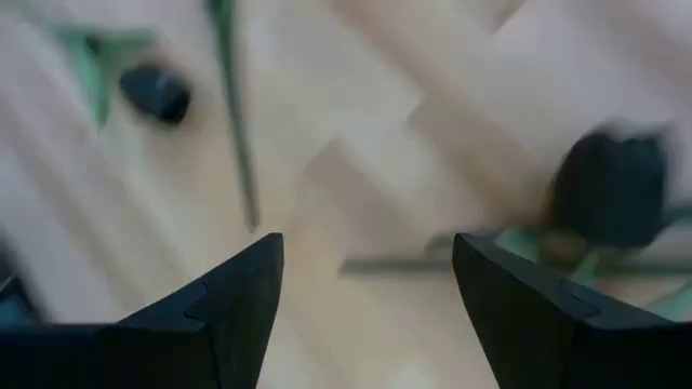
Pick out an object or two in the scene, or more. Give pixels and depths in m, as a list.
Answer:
- dark bud (609,191): 0.116 m
- thin stalk (234,129): 0.207 m

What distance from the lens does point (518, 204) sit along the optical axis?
158mm

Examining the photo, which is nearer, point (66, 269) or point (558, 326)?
point (558, 326)

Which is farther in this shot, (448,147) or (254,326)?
(448,147)

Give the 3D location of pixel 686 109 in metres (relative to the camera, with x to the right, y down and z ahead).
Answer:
(0.132, -0.031, 0.135)

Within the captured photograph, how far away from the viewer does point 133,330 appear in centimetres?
3.9

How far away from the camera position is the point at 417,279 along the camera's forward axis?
0.18 metres

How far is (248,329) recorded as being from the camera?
74 mm

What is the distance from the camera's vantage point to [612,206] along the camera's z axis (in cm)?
11.6

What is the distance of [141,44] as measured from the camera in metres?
0.23

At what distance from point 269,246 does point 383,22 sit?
0.13 metres

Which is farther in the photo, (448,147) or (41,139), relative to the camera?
(41,139)

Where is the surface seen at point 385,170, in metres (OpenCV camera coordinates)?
(0.021, -0.011, 0.178)

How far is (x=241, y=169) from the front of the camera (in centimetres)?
20.8

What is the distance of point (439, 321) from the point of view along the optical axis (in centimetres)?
17.4

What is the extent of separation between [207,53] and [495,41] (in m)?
0.16

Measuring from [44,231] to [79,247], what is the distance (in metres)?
0.04
